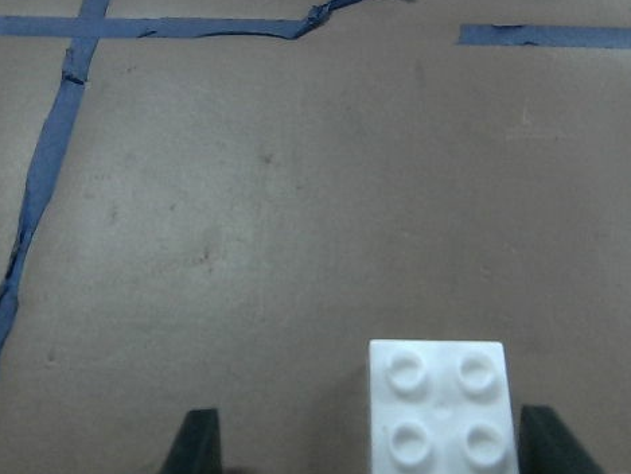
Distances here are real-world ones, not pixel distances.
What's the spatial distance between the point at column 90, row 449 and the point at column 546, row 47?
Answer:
19.4 centimetres
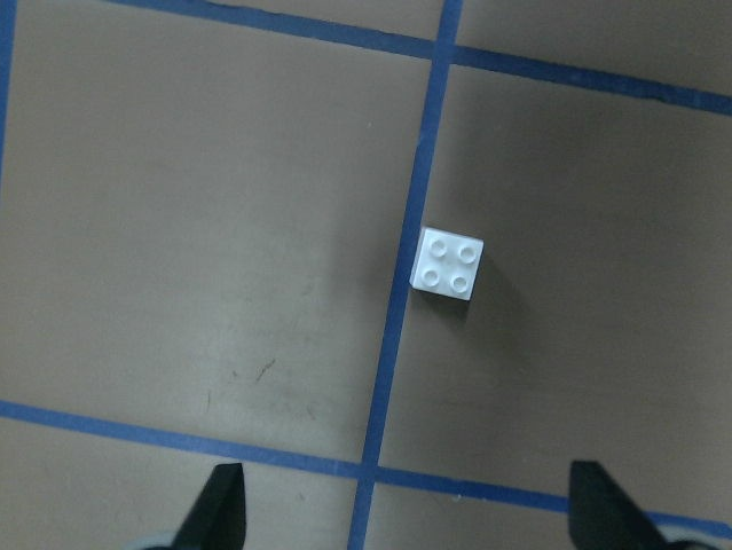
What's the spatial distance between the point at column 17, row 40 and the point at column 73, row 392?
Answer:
19.2 centimetres
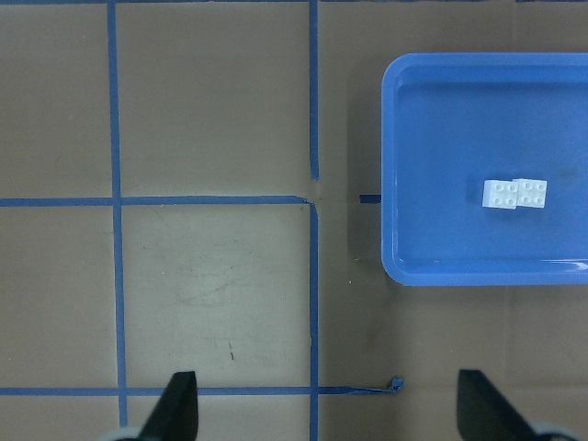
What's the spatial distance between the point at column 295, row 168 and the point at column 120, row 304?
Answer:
27.1 centimetres
